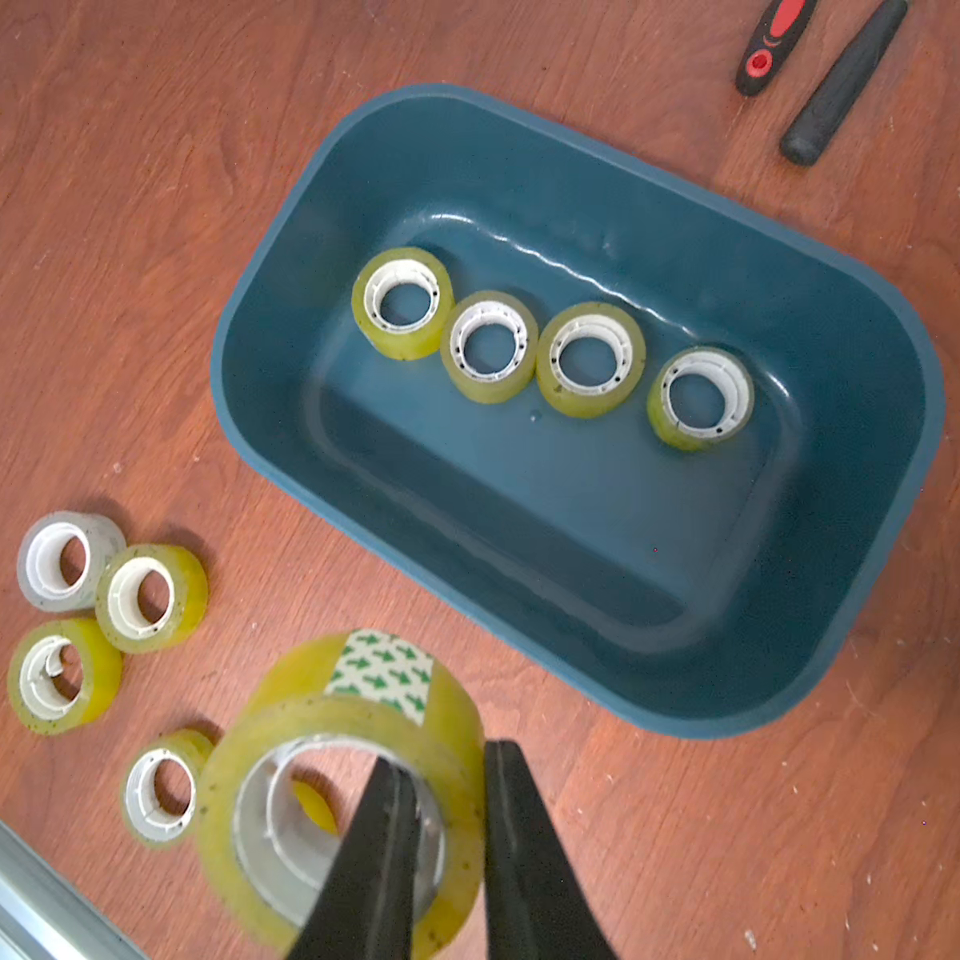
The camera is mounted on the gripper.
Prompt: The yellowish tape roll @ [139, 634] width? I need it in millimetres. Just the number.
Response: 51

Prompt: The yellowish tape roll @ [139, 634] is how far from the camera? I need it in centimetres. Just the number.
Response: 25.4

